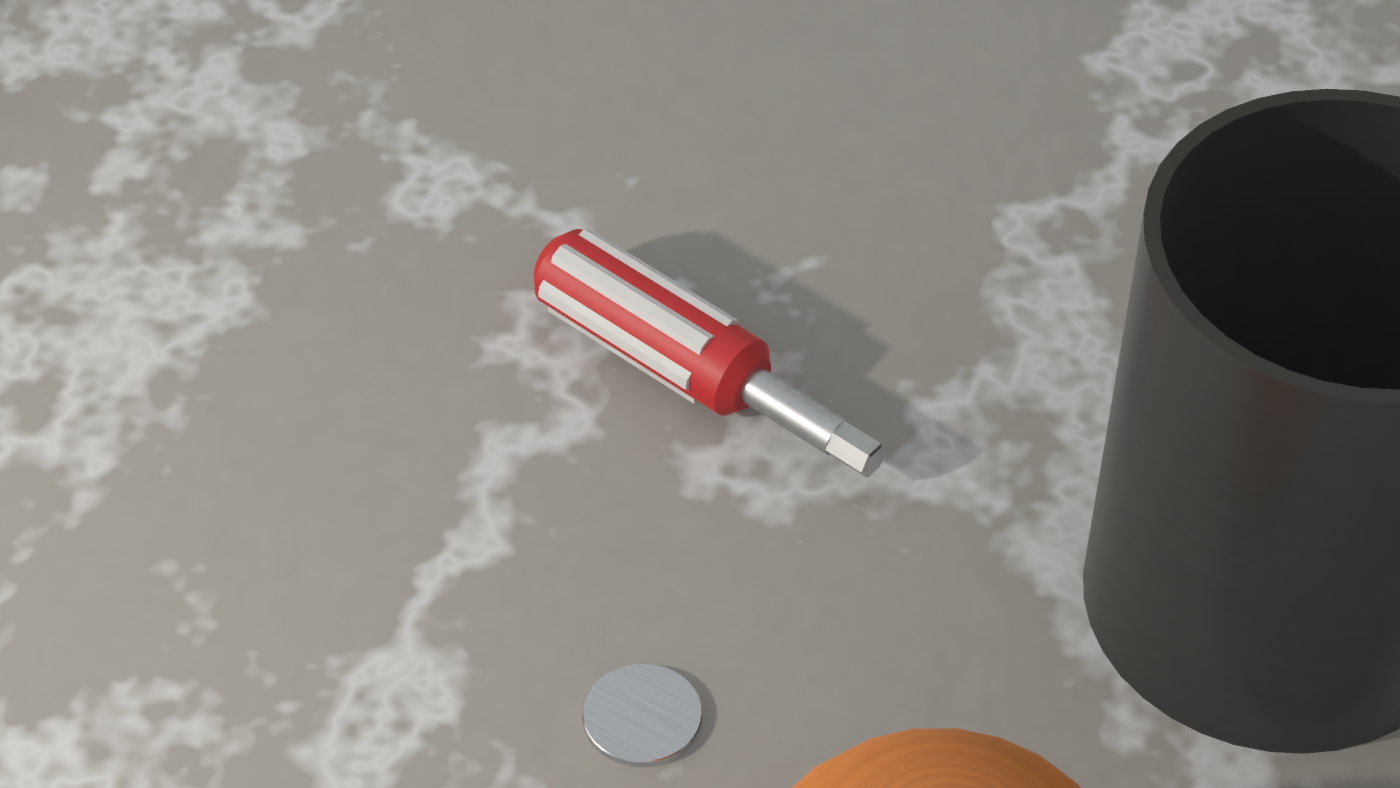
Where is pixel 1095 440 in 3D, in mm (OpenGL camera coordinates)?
(84, -10, -648)

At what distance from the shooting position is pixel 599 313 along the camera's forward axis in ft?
2.14

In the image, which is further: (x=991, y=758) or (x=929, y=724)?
(x=929, y=724)

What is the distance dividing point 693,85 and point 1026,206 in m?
0.09

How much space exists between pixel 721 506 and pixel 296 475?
0.295 feet

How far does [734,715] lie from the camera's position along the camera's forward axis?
600 mm

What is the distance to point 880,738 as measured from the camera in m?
0.53

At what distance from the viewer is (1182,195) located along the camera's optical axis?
22.25 inches

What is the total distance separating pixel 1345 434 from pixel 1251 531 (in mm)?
34

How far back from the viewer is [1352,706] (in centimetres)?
58.5

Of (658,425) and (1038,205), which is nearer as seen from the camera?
(658,425)

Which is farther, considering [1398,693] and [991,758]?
[1398,693]

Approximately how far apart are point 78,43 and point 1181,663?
311 millimetres

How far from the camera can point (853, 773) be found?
518mm

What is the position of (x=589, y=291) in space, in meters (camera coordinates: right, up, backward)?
(-0.024, 0.022, -0.653)

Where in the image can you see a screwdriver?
[684,341]

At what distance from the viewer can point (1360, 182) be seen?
0.58 metres

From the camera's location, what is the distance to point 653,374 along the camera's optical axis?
25.74 inches
